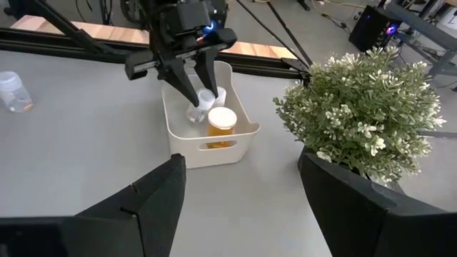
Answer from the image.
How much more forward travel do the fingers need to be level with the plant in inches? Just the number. 6.4
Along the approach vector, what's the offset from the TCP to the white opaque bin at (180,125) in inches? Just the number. 11.9
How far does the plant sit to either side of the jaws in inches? right 5.7
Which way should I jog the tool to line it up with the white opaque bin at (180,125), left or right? left
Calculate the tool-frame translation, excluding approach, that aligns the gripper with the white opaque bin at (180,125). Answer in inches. left 3.8, down 3.6
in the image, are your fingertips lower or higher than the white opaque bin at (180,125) lower
